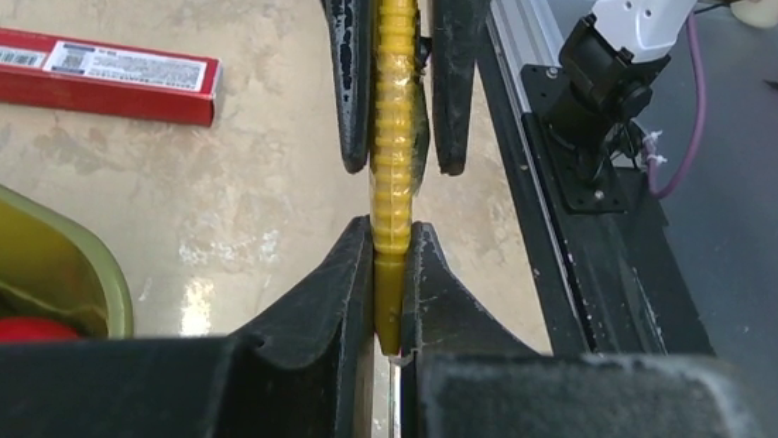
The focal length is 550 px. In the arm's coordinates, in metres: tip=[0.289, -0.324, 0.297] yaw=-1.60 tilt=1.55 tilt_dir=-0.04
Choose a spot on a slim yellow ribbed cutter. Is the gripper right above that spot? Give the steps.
Slim yellow ribbed cutter: pixel (394, 79)
Spot straight below the gripper: (393, 230)
Offset right in the picture: about -0.008 m
Offset up in the picture: about 0.008 m
Picture right, in the arm's axes = (cos(yaw), sin(yaw)) = (cos(-1.60), sin(-1.60)) = (-0.029, -1.000)
Picture up, in the arm's axes = (-sin(yaw), cos(yaw)) = (1.000, -0.029)
Move = offset right * picture right + offset up * picture up = -0.008 * (-0.029, -1.000) + 0.008 * (1.000, -0.029) = (0.008, 0.008) m
Goal = tip + move = (0.289, -0.324) + (0.008, 0.008) = (0.297, -0.316) m
Distance to move = sqrt(0.008^2 + 0.008^2) = 0.011 m
Lined up (within 0.02 m)? 0.011 < 0.02, so yes
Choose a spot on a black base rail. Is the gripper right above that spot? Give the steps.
Black base rail: pixel (585, 221)
Spot straight below the gripper: (393, 230)
Offset right in the picture: about 0.235 m
Offset up in the picture: about 0.210 m
Picture right, in the arm's axes = (cos(yaw), sin(yaw)) = (cos(-1.60), sin(-1.60)) = (-0.029, -1.000)
Picture up, in the arm's axes = (-sin(yaw), cos(yaw)) = (1.000, -0.029)
Move = offset right * picture right + offset up * picture up = 0.235 * (-0.029, -1.000) + 0.210 * (1.000, -0.029) = (0.203, -0.241) m
Goal = tip + move = (0.289, -0.324) + (0.203, -0.241) = (0.492, -0.565) m
Distance to move = sqrt(0.203^2 + (-0.241)^2) = 0.315 m
Lined up (within 0.02 m)? 0.315 >= 0.02, so no
